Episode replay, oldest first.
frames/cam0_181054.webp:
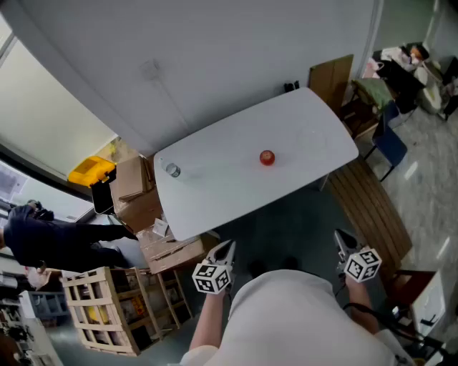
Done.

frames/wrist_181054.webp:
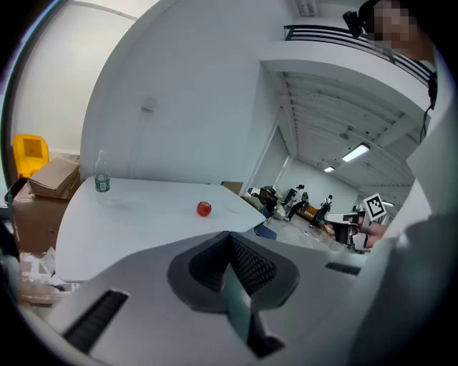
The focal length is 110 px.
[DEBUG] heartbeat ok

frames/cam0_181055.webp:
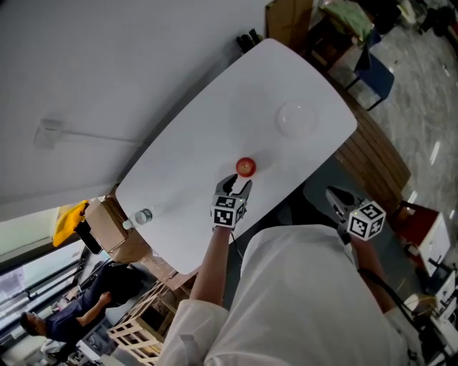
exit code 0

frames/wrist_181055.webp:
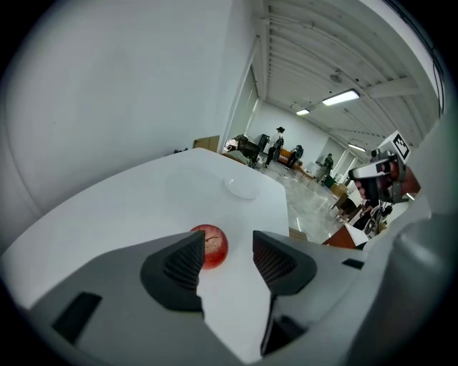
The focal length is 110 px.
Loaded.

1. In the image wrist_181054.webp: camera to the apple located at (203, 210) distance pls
54.6 cm
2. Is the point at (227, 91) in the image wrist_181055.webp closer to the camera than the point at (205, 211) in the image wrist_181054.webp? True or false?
false
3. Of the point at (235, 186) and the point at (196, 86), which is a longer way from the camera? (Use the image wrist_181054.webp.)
the point at (235, 186)
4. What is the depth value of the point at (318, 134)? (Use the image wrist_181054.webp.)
227.4 cm
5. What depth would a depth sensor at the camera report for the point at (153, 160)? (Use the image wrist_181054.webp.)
67.9 cm
